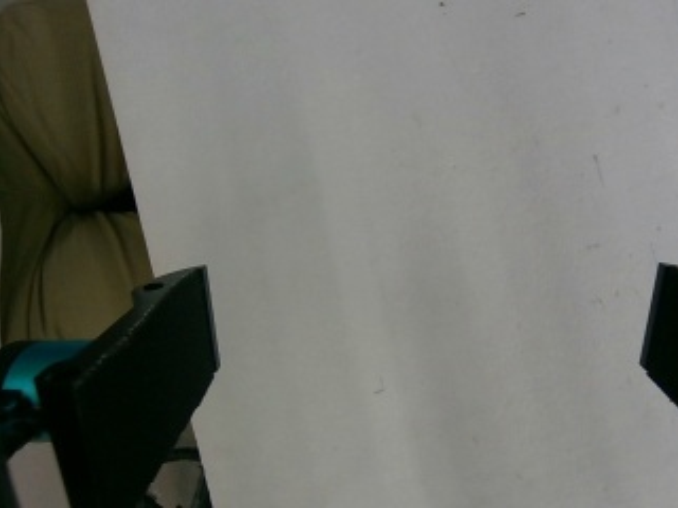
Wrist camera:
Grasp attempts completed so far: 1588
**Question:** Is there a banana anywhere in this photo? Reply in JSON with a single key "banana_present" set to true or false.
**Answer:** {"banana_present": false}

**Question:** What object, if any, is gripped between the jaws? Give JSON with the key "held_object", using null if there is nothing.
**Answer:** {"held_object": null}

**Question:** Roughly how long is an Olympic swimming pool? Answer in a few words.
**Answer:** 50 metres long

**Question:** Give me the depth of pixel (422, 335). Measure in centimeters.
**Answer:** The camera is 23.1 cm from pixel (422, 335).

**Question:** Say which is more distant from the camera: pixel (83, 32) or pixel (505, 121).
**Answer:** Pixel (83, 32) sits farther back.

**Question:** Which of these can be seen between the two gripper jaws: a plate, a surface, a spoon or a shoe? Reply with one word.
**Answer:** Surface

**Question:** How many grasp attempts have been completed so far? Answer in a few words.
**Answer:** 1588 grasp attempts

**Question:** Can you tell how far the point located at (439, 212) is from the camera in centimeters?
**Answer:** Estimated at 23.3 cm.

